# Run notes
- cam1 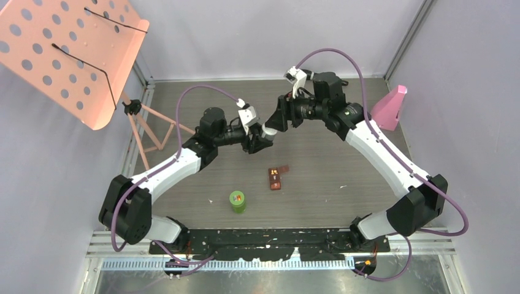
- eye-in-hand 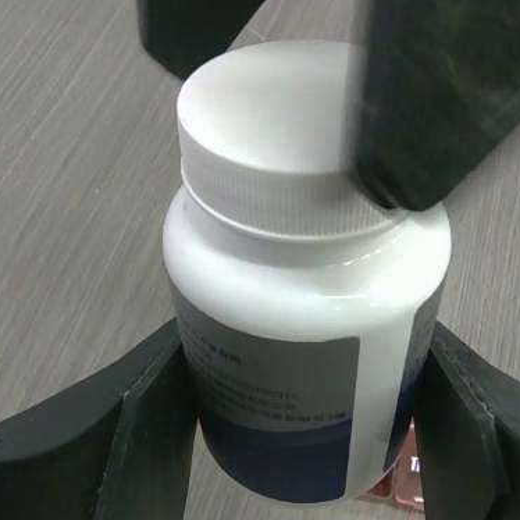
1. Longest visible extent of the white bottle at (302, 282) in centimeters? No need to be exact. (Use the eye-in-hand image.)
Roughly 9 centimetres.
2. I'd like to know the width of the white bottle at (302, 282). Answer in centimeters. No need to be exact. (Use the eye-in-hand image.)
Roughly 5 centimetres.
